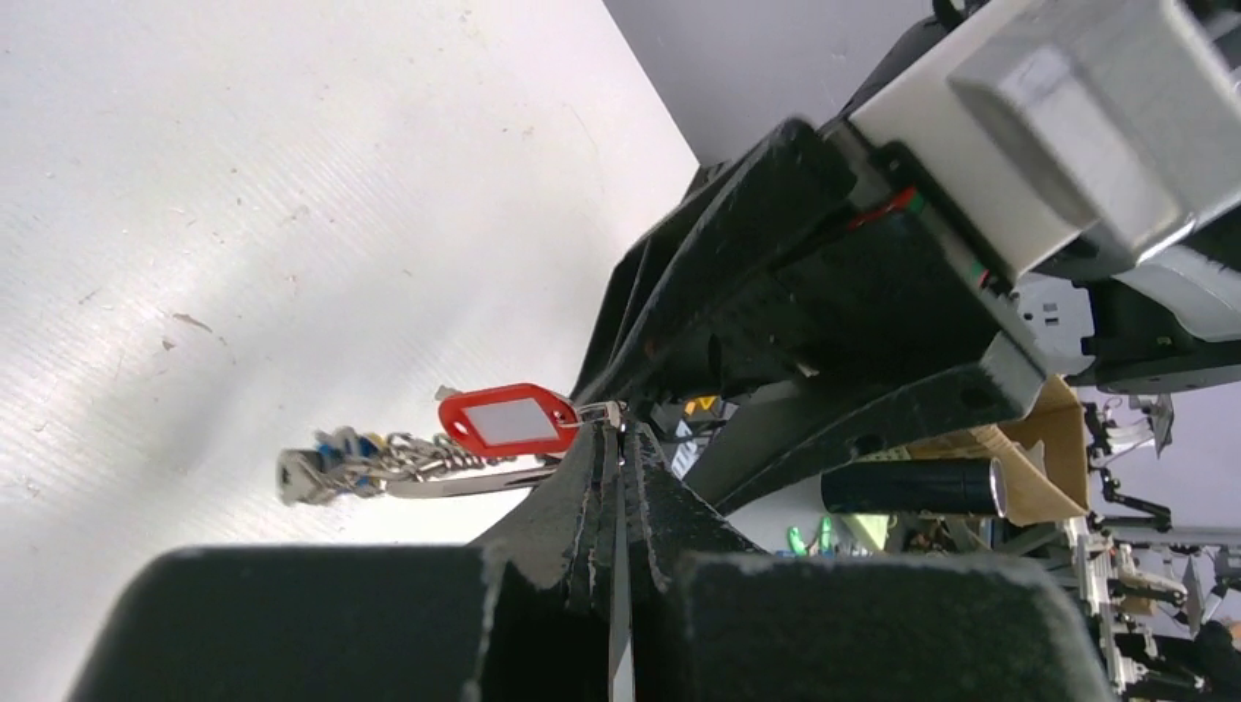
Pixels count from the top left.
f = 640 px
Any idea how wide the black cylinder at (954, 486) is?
Roughly 6.0 cm
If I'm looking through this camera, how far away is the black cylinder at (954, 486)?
Roughly 74.3 cm
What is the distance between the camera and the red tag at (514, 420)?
Roughly 17.5 cm
